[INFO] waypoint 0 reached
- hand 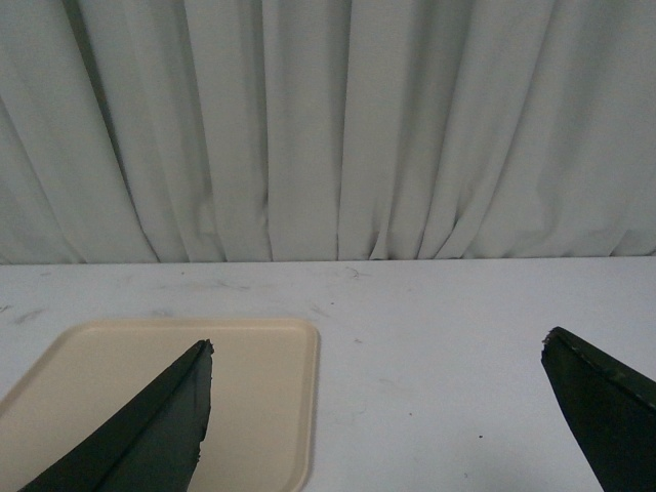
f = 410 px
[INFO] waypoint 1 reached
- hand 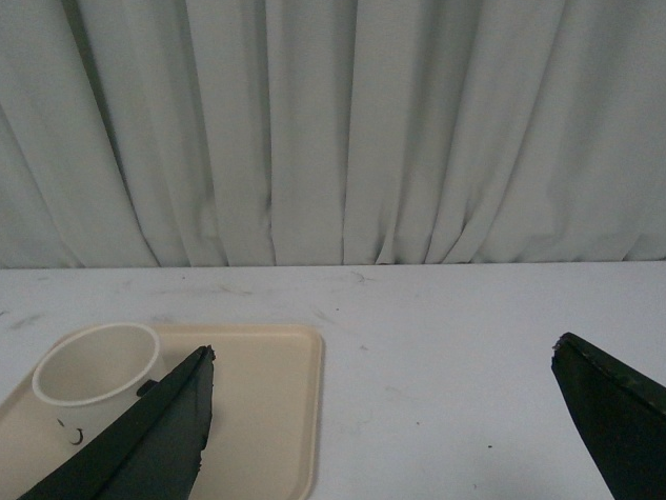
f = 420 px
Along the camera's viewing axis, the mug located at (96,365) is 15.3 inches out.
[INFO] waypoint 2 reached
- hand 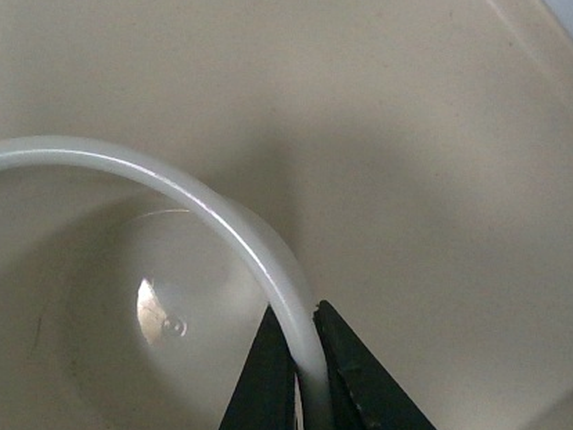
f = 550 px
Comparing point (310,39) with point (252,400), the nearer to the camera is point (252,400).
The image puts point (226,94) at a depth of 7.4 inches.
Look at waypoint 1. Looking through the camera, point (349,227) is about 22.7 inches away.
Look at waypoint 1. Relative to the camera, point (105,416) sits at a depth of 12.3 inches.
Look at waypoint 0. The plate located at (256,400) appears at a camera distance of 15.8 inches.
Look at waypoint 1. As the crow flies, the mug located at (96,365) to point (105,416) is 3.6 inches.
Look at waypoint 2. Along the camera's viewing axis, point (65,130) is 7.3 inches out.
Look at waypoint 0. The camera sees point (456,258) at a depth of 24.6 inches.
